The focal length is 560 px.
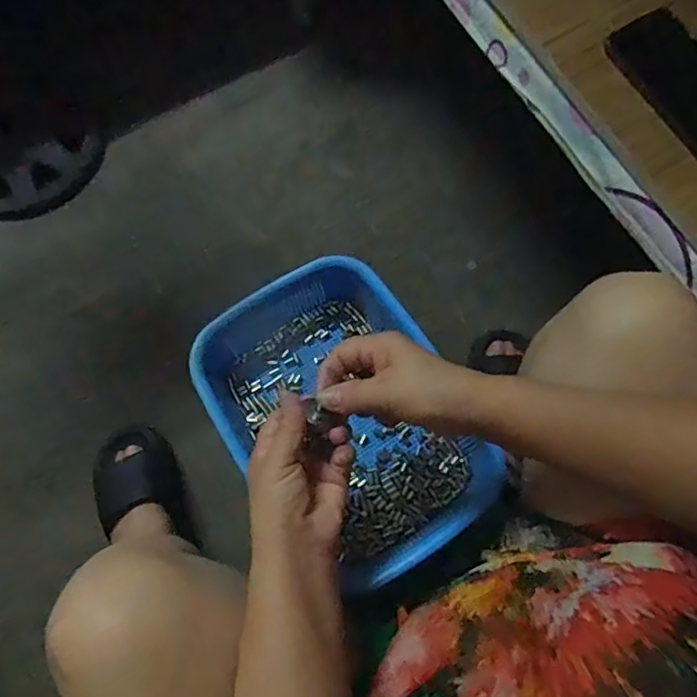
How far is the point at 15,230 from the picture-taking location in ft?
3.199

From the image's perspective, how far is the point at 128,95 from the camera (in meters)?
0.982

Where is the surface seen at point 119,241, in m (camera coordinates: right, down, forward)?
(-0.397, -0.185, 0.968)

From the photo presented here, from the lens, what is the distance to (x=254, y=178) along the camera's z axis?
0.997 m

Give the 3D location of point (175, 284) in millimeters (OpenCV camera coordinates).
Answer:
(-299, -110, 965)

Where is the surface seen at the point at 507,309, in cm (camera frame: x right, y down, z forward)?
(25.3, -6.2, 88.8)

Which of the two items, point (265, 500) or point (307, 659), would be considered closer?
point (307, 659)

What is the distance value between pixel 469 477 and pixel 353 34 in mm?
826

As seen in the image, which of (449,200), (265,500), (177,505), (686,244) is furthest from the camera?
(449,200)

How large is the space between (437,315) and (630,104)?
1.501ft

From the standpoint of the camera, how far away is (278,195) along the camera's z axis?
996 millimetres

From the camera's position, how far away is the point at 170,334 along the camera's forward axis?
95.6cm

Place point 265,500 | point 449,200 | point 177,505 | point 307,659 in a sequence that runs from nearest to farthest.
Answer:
point 307,659
point 265,500
point 177,505
point 449,200

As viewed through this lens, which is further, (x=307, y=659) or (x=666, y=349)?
(x=666, y=349)

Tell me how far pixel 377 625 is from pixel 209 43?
960 millimetres

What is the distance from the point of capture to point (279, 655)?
0.356m

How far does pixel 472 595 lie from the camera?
1.381 ft

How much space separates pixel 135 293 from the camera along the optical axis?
0.965m

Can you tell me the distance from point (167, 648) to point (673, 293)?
43.2 cm

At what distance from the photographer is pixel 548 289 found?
846 millimetres

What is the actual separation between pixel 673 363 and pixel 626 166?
222 millimetres

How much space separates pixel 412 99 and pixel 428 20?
4.92 inches

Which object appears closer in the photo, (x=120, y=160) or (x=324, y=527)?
(x=324, y=527)
